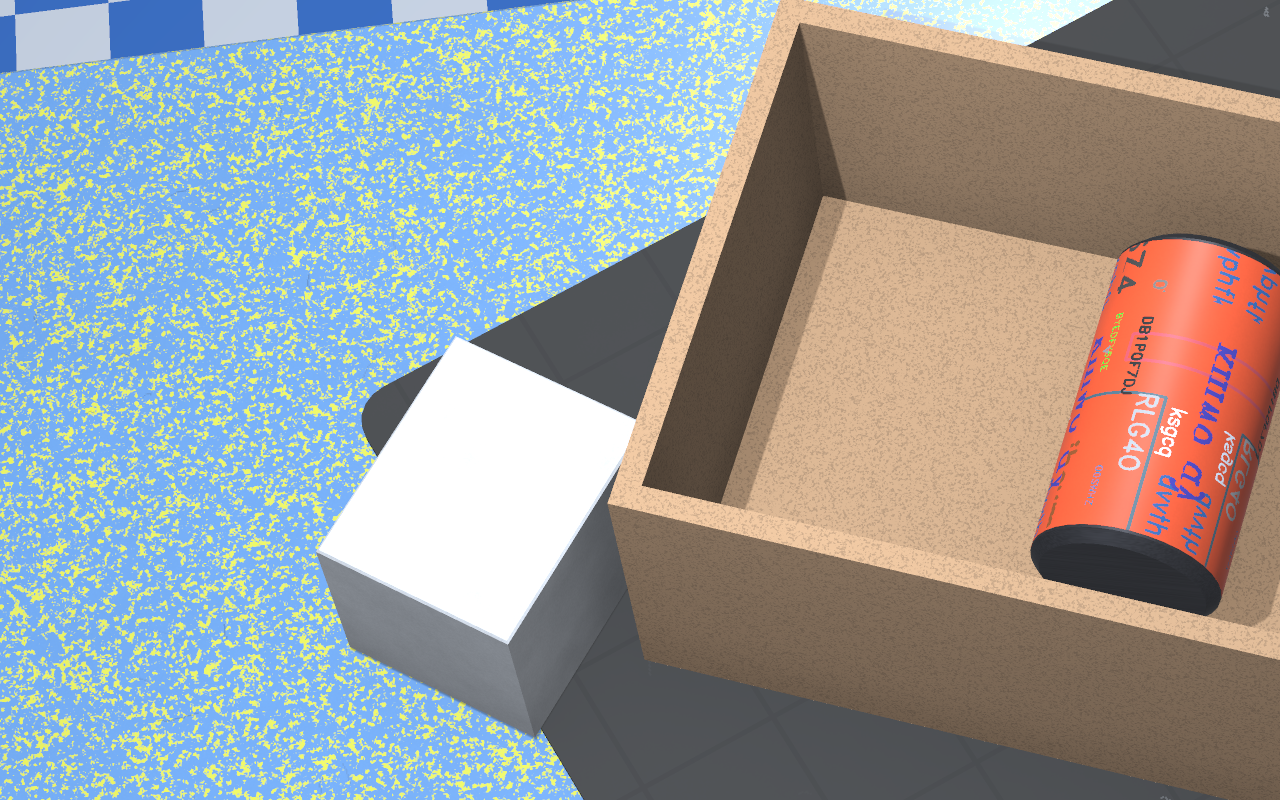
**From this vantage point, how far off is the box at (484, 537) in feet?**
5.5 feet

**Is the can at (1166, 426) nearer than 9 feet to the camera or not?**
Yes

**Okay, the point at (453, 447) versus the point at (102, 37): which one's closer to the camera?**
The point at (453, 447)

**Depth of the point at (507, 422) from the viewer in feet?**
5.5 feet

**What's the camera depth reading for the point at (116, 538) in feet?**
5.8 feet

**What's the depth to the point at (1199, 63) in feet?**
5.9 feet

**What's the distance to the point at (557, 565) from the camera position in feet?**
5.4 feet

